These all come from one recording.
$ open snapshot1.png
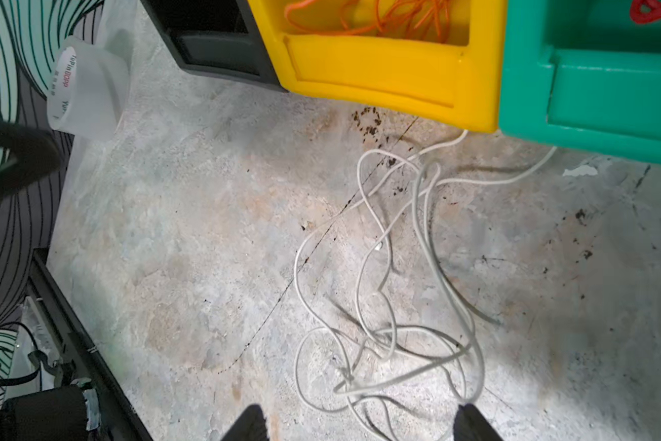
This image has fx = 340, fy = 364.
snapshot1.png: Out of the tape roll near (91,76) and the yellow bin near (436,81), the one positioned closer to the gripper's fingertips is the yellow bin.
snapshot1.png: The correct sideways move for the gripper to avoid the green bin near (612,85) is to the left.
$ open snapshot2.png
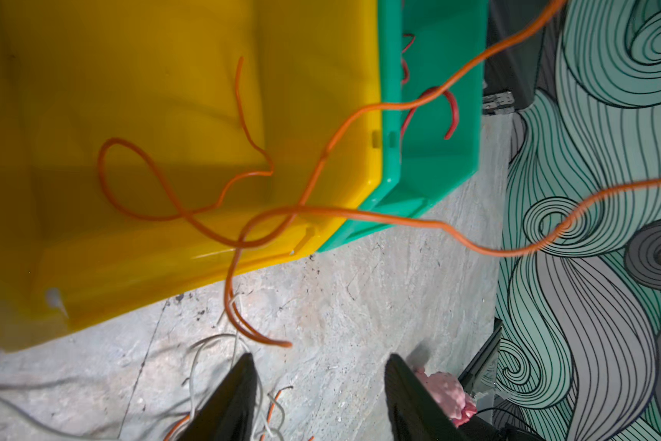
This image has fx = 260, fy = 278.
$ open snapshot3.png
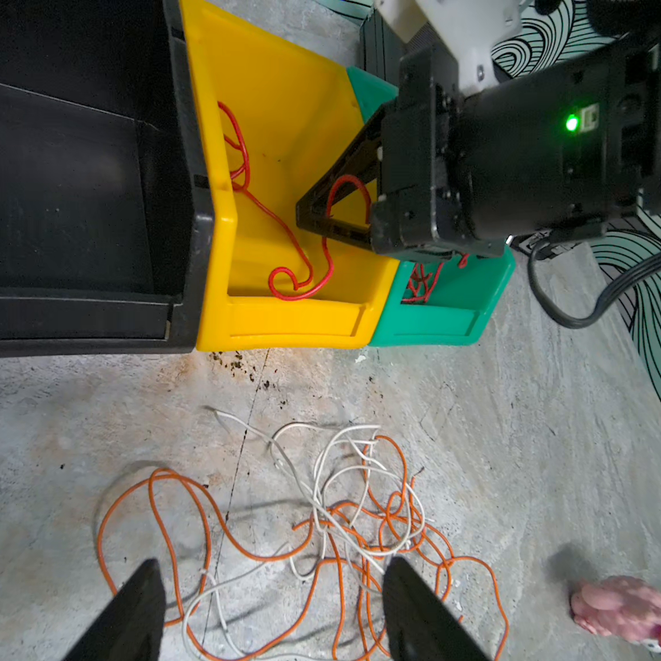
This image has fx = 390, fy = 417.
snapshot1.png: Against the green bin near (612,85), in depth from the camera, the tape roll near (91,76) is farther.
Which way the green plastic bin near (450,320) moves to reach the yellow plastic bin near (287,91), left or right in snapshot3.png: left.
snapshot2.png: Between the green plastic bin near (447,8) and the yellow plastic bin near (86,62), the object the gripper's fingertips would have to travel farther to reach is the green plastic bin.
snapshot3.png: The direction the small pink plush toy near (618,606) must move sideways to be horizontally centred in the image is left.
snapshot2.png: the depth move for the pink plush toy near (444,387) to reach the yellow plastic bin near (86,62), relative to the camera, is closer
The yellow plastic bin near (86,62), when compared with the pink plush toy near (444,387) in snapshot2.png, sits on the left.
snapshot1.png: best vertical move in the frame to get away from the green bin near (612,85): down
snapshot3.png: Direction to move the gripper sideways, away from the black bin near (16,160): right.
